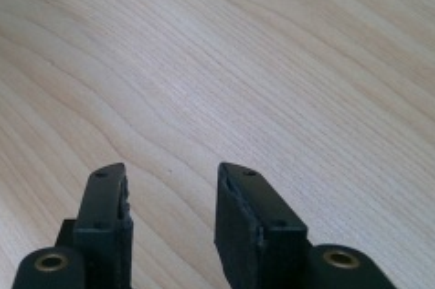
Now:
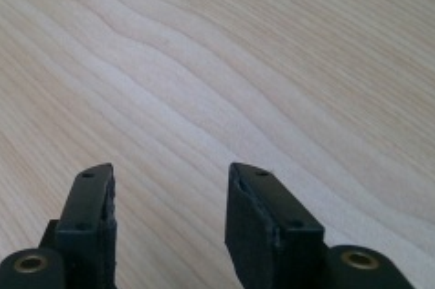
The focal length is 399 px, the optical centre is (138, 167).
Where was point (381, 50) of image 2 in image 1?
[378, 197]
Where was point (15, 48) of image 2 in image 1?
[24, 166]
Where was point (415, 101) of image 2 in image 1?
[408, 258]
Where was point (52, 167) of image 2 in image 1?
out of view
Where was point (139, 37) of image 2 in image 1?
[142, 164]
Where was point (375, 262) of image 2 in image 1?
on the gripper
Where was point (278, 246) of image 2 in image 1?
on the gripper
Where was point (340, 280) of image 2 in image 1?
on the gripper
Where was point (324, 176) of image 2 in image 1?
out of view
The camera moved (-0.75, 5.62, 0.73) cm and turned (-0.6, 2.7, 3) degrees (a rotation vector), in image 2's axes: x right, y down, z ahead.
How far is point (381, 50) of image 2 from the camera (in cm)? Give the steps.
Match in image 1: (378, 197)
Lens distortion: small
With the camera's turn undone = (378, 197) rotated by (0.6, -2.7, -3) degrees = (354, 180)
Disparity in y = 180 - 50 = 130 px
Pixels from centre = 180 - 167 = 13 px
Depth = (focal length * move down - pixels from centre * move ahead) / disparity = (399 * 5.62 - 13 * 0.73) / 130 = (2242.38 - 9.49) / 130 = 2232.89 / 130 = 17.2 cm
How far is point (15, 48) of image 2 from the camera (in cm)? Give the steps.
Match in image 1: (24, 166)
Lens distortion: small
With the camera's turn undone = (24, 166) rotated by (0.6, -2.7, -3) degrees = (3, 168)
Disparity in y = 168 - 48 = 120 px
Pixels from centre = 168 - 167 = 1 px
Depth = (focal length * move down - pixels from centre * move ahead) / disparity = (399 * 5.62 - 1 * 0.73) / 120 = (2242.38 - 0.73) / 120 = 2241.65 / 120 = 18.7 cm
